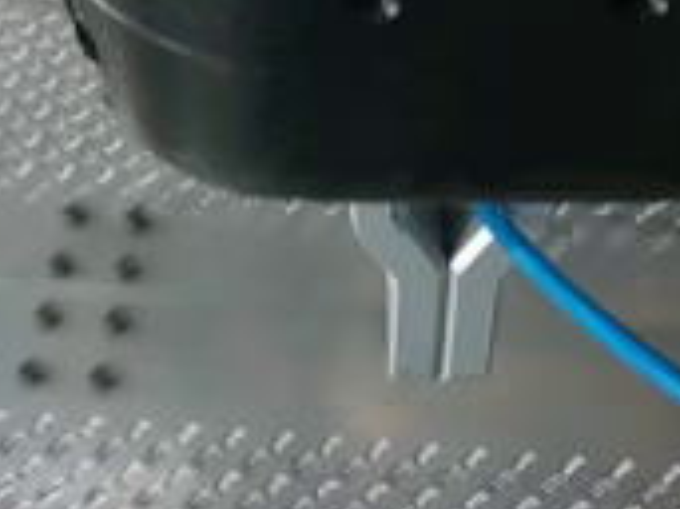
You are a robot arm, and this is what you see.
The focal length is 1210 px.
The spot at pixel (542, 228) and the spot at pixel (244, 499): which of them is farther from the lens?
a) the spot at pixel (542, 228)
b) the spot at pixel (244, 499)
a)
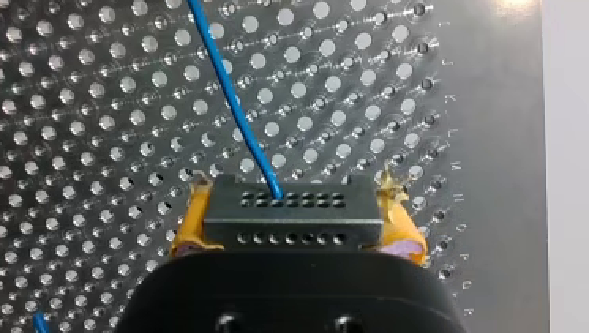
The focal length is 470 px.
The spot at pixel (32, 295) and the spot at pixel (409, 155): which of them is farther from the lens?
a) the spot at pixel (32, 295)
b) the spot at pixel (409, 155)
a)
